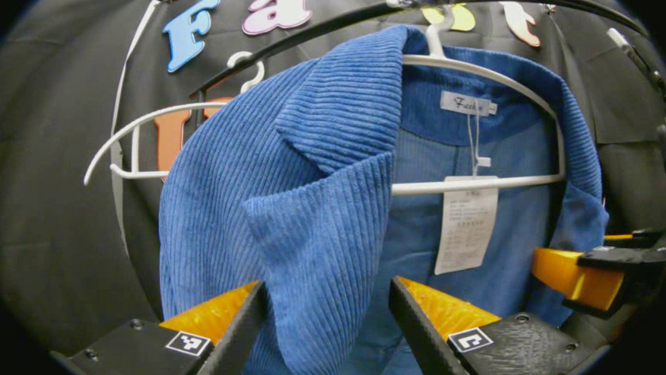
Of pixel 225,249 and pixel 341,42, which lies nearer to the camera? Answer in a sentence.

Checking pixel 225,249 against pixel 341,42, the one with less depth is pixel 225,249.

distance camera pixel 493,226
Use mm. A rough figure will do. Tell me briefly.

The camera is separated from pixel 493,226 by 154 millimeters.

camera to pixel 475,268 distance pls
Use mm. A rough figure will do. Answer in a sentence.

As far as I can tell, pixel 475,268 is 166 millimeters from the camera.

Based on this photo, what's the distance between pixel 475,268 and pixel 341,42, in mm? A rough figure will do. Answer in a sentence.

In the real scene, pixel 475,268 and pixel 341,42 are separated by 669 millimeters, point to point.

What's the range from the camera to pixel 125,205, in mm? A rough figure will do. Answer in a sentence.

From where the picture was taken, pixel 125,205 is about 621 millimeters away.

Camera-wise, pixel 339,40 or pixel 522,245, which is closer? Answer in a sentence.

Out of pixel 339,40 and pixel 522,245, closest to the camera is pixel 522,245.

